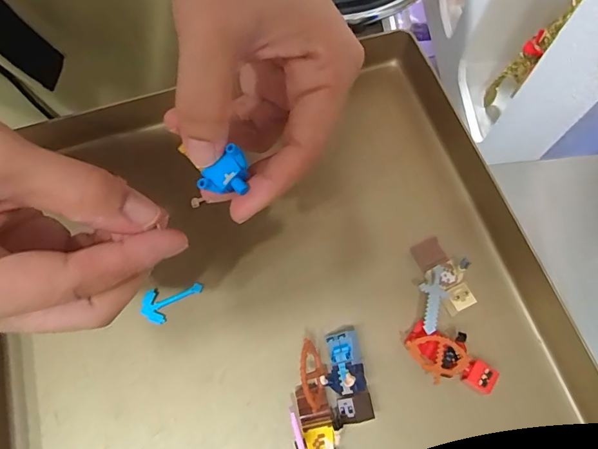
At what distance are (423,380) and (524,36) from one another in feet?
2.605

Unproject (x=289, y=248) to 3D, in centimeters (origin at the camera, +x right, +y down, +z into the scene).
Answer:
(-0.6, 1.4, 24.2)

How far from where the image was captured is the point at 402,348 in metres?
0.224

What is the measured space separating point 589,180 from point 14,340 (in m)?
0.588

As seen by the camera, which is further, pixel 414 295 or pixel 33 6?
pixel 33 6

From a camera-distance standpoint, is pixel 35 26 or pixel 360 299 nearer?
pixel 360 299

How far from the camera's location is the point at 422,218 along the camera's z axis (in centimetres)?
25.0

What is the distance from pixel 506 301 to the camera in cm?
23.1

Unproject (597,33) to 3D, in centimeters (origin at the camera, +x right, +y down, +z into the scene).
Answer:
(30.5, -19.4, 43.2)

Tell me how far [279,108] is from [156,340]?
137 mm

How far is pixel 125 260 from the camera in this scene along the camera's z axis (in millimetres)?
143

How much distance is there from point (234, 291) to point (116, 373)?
0.241 feet

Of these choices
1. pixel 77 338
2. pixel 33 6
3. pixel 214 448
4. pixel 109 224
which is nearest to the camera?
pixel 109 224

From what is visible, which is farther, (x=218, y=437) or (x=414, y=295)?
(x=414, y=295)

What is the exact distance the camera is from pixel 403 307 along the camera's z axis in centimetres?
23.2

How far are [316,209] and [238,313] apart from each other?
75mm

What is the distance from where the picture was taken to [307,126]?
165 millimetres

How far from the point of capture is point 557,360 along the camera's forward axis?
217mm

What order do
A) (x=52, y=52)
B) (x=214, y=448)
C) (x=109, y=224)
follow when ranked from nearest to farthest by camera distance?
(x=109, y=224) < (x=214, y=448) < (x=52, y=52)

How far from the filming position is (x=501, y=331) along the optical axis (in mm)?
227

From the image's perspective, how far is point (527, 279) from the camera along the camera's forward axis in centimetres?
22.4

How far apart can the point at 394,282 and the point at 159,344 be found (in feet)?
0.434

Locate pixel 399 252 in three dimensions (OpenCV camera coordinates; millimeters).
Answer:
(58, 16, 243)
